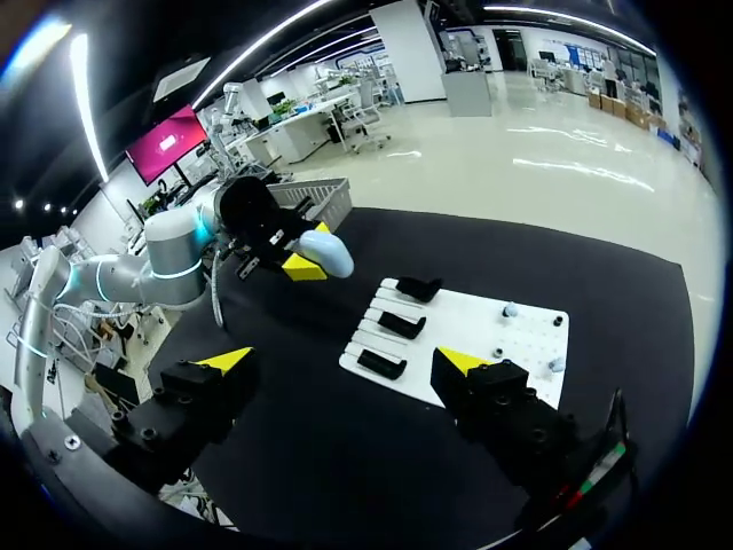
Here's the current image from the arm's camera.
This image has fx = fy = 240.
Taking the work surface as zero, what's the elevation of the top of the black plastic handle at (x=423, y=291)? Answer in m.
About 0.037 m.
